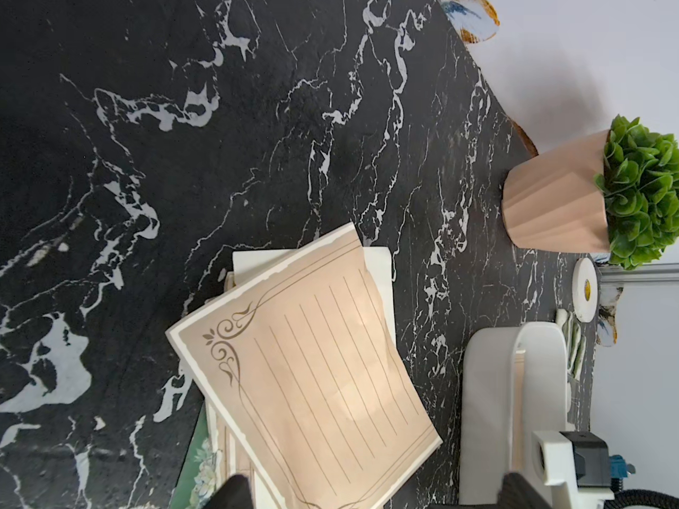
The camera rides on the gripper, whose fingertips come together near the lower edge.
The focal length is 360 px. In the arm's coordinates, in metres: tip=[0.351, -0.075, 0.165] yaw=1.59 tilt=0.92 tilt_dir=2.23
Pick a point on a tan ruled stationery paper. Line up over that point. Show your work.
Tan ruled stationery paper: at (288, 350)
Spot straight below the gripper: (182, 393)
Gap right in the image ≈ 0.050 m
Gap up in the image ≈ 0.020 m
Image right, in the arm's axes = (cos(yaw), sin(yaw)) = (cos(1.59), sin(1.59)) = (-0.019, 1.000)
Image up, in the arm's axes = (-sin(yaw), cos(yaw)) = (-1.000, -0.019)
Move = gap right * image right + gap up * image up = 0.050 * (-0.019, 1.000) + 0.020 * (-1.000, -0.019) = (-0.021, 0.050) m
Target = tip + move = (0.351, -0.075) + (-0.021, 0.050) = (0.330, -0.025) m
Length of the move = sqrt((-0.021)^2 + 0.050^2) = 0.054 m
Already lined up (within 0.02 m)? 0.054 >= 0.02, so no
